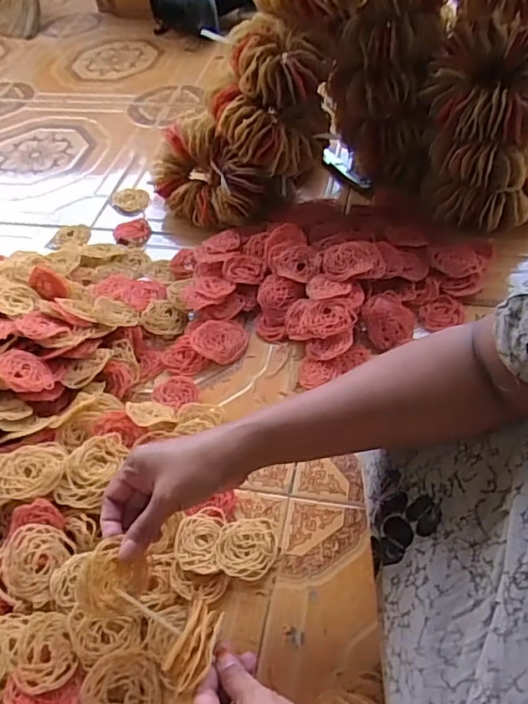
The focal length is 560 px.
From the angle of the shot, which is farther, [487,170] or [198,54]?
[198,54]

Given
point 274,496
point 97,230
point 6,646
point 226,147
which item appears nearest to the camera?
point 6,646

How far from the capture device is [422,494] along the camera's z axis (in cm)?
46.5

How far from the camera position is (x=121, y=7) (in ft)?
4.990

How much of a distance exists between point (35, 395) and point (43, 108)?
2.685 ft

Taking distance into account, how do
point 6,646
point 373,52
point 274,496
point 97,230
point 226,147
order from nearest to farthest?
point 6,646 < point 274,496 < point 373,52 < point 226,147 < point 97,230

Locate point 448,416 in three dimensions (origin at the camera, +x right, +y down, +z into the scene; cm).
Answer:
(14.9, 5.2, 44.6)

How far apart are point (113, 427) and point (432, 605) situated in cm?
36.6

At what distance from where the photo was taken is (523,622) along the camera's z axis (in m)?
0.380

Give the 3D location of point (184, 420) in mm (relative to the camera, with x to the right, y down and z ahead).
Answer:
(-88, 76, 634)

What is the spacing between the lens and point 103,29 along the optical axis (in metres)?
1.473

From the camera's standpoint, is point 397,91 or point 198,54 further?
point 198,54

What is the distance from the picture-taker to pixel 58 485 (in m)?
0.572

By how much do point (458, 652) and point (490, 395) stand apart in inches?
7.54

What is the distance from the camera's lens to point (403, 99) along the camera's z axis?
775mm

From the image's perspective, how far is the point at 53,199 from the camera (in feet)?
3.246

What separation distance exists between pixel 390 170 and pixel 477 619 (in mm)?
653

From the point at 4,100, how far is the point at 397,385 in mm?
1195

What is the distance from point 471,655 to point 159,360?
47.2 cm

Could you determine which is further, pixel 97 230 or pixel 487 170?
pixel 97 230

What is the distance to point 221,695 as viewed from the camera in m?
0.416

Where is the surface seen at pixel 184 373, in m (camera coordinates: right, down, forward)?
(-0.096, 0.026, 0.694)

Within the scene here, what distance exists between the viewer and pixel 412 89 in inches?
30.02
